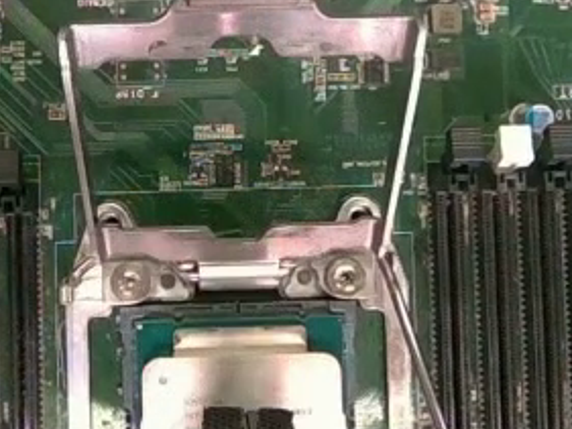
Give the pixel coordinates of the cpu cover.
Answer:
(239,27)

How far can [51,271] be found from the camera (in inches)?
6.96

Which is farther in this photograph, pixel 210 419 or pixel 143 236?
pixel 143 236

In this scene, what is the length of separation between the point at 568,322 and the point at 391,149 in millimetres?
54

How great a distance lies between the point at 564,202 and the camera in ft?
0.601

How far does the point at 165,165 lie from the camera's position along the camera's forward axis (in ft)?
0.588

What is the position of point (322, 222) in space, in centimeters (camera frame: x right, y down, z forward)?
(0.8, 0.2, 18.3)

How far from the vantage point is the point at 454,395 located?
0.613ft

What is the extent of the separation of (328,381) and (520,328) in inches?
1.76

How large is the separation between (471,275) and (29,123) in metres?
0.104

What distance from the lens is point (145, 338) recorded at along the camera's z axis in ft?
0.574

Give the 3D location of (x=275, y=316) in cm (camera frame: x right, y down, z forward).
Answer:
(-0.3, 2.2, 17.8)

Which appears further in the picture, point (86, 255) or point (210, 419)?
point (86, 255)

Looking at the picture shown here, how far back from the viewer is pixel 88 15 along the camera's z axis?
17.2 centimetres

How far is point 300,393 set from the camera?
0.576ft

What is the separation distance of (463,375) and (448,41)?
7.4cm

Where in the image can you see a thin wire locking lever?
(422, 369)

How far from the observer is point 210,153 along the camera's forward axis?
180mm
